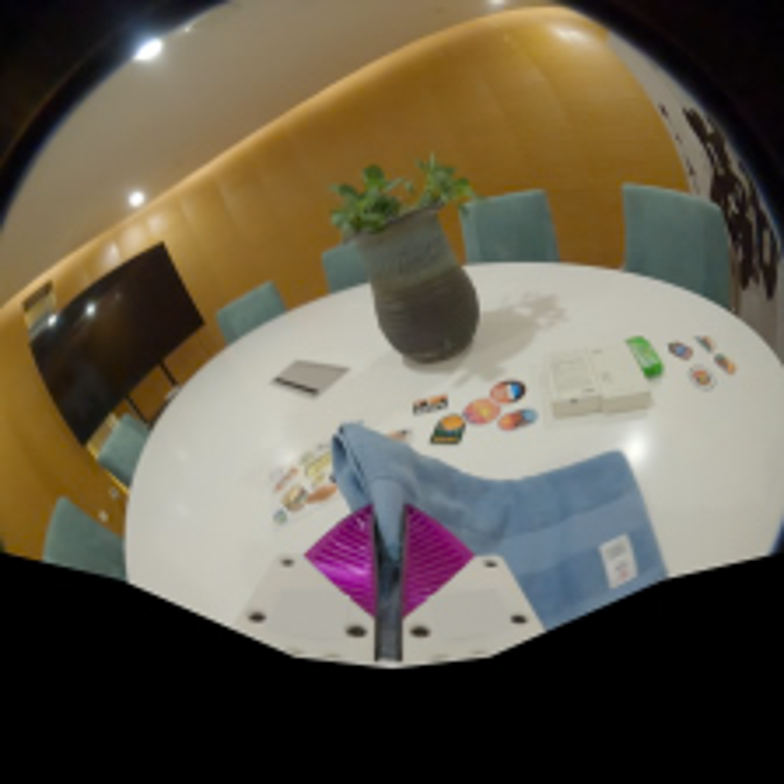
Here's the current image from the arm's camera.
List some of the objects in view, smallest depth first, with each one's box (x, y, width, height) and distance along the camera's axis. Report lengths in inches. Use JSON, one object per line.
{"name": "white box", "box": [592, 343, 59, 70], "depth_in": 12.4}
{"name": "green packet", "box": [626, 336, 39, 42], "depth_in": 13.5}
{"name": "white box", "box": [546, 350, 56, 66], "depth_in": 14.6}
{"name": "round sticker", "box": [497, 410, 42, 20], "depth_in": 15.7}
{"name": "green leafy plant", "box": [332, 154, 144, 84], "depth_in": 16.5}
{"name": "round sticker", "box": [462, 399, 38, 25], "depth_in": 17.3}
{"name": "round sticker", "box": [490, 382, 35, 20], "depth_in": 18.0}
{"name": "dark ceramic vase", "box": [354, 206, 126, 158], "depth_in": 20.1}
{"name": "gray notebook", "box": [273, 360, 73, 36], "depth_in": 32.2}
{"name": "teal chair", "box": [458, 189, 102, 73], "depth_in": 45.6}
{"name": "teal chair", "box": [322, 245, 46, 49], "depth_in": 68.8}
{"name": "teal chair", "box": [217, 280, 70, 63], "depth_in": 74.0}

